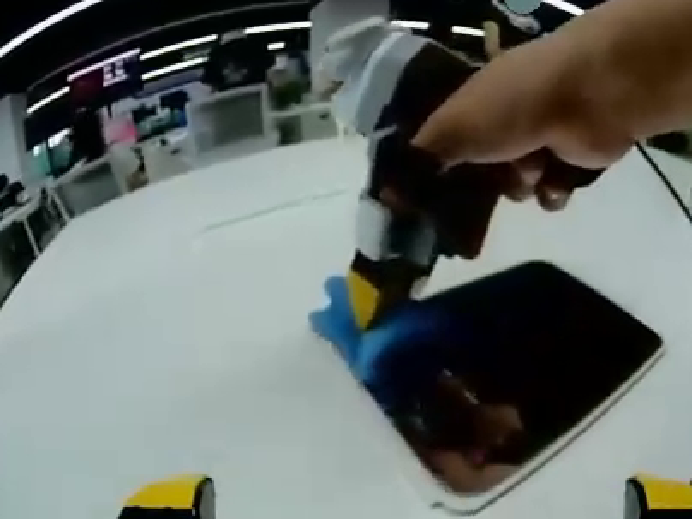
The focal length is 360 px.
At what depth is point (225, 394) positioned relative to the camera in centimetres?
23.8

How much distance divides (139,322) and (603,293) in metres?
0.47

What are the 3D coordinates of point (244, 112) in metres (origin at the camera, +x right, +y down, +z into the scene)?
(-0.575, -0.812, 1.826)

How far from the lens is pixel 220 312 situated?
33.3 centimetres

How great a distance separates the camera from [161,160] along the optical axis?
2.69 metres

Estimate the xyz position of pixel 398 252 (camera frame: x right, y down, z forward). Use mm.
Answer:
(27, -4, 190)

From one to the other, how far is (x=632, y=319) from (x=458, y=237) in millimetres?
195

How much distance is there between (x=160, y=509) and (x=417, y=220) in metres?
0.16

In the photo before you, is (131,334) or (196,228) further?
(196,228)

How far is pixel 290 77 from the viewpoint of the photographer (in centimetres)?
319.7

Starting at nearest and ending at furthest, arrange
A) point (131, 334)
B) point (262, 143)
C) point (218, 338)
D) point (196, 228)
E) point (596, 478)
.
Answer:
point (596, 478), point (218, 338), point (131, 334), point (196, 228), point (262, 143)

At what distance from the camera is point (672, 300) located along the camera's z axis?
0.26 meters

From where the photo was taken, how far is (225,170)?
37.43 inches

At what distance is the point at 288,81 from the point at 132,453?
3.49 metres

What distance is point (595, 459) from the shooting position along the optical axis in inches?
5.80

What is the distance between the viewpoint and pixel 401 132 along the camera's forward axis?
0.17 metres

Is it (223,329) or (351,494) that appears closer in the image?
(351,494)

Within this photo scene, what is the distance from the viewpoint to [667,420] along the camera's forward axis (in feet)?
0.50

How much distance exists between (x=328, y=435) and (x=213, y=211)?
0.52m

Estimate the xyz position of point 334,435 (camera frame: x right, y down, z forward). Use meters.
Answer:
(-0.009, 0.103, 0.198)

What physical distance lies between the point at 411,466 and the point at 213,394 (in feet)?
0.49

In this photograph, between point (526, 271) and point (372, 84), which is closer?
point (372, 84)

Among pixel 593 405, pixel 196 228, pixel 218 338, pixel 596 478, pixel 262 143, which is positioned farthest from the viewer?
pixel 262 143
